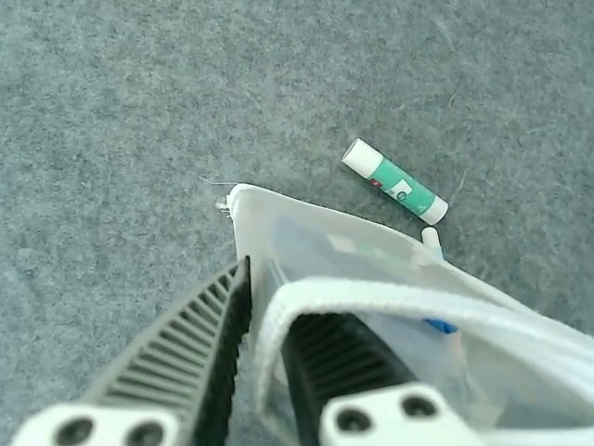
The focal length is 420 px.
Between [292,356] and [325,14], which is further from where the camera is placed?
[325,14]

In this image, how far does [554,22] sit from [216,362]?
1.132ft

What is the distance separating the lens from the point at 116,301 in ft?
0.83

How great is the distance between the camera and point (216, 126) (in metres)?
0.27

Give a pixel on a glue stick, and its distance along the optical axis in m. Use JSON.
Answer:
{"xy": [394, 182], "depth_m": 0.272}

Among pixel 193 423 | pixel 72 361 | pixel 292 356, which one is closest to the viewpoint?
pixel 193 423

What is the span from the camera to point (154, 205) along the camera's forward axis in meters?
0.26

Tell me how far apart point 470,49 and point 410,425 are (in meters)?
0.29

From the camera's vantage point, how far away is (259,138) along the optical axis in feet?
0.88

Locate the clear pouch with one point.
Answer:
(353, 261)

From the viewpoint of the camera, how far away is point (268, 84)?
10.68 inches

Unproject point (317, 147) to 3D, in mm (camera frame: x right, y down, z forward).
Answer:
(15, -52, 276)

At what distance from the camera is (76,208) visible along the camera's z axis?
0.26 metres

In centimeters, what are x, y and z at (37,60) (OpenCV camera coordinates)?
(-15.8, -10.1, 25.6)

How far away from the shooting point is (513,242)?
0.30 meters

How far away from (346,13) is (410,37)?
4.7 cm

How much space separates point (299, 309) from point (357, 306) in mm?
14

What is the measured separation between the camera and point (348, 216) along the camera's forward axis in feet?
0.88

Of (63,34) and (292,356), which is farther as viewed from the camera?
(63,34)
